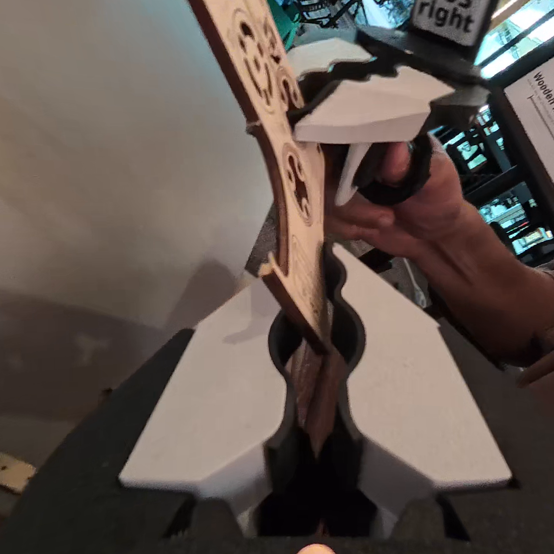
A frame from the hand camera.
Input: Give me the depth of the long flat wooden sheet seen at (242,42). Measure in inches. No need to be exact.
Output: Depth: 4 in.
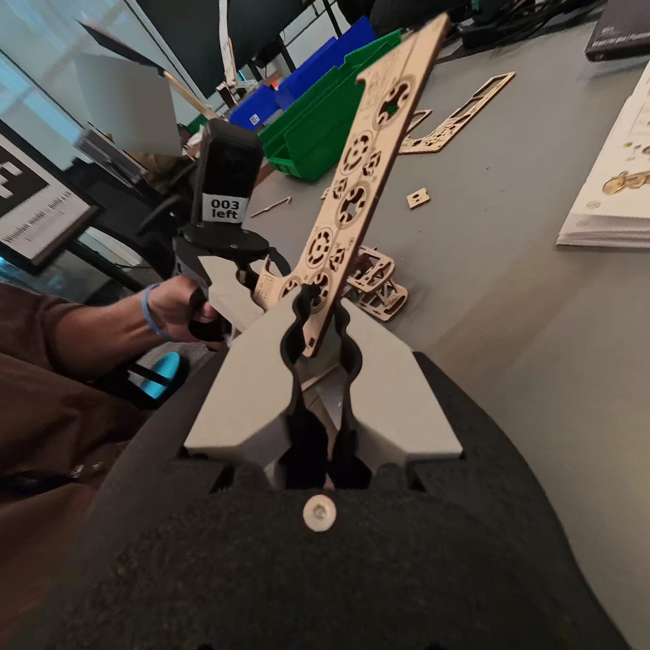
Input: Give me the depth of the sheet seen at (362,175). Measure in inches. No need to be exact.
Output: Depth: 5 in.
